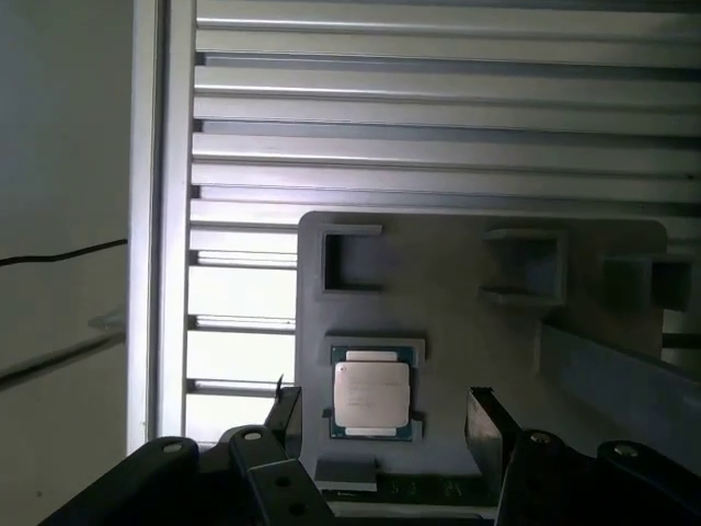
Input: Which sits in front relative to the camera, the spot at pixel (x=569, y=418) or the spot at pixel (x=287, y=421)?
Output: The spot at pixel (x=287, y=421)
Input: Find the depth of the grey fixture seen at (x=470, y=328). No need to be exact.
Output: Roughly 26 cm
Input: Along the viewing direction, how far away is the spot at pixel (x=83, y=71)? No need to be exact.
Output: Roughly 110 cm
